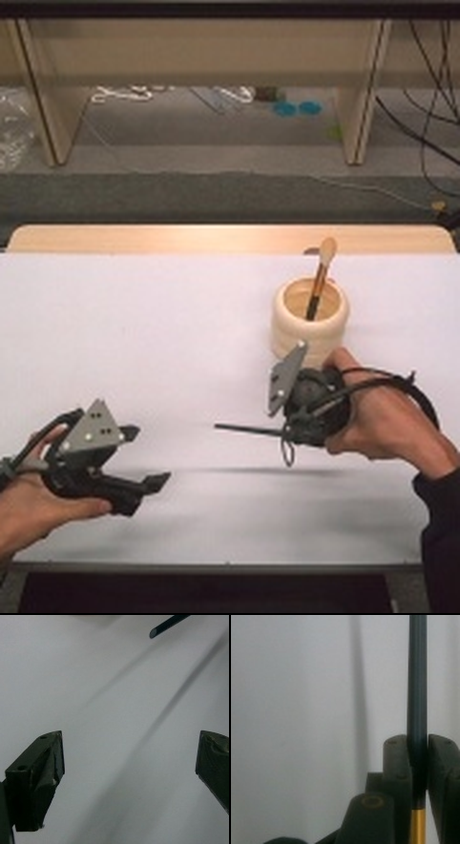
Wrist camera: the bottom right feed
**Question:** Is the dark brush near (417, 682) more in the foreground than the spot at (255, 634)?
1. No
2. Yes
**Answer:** 2

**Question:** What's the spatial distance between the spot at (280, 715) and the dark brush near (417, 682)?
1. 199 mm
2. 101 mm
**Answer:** 2

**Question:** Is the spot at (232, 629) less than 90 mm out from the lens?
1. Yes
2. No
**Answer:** 2

